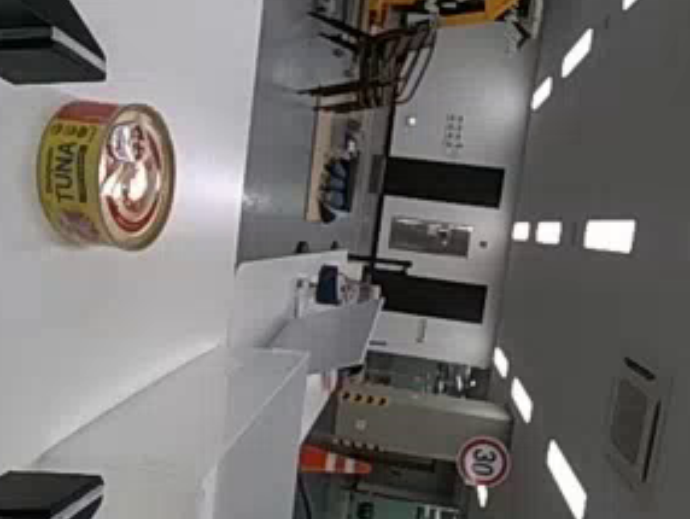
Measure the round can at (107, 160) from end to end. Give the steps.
Physical size ~ 6.9 cm
Opposite edges: (107, 105), (107, 245)
Size in pixels = 245 - 105 = 140 px
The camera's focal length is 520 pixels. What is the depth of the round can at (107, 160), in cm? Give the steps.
Distance = focal length * physical size / size in pixels = 520 * 6.9 / 140 = 25.6 cm
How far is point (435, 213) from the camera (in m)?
10.048
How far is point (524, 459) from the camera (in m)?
6.778
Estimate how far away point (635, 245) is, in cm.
427.8
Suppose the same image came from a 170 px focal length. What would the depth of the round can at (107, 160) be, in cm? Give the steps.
Distance = focal length * physical size / size in pixels = 170 * 6.9 / 140 = 8.4 cm
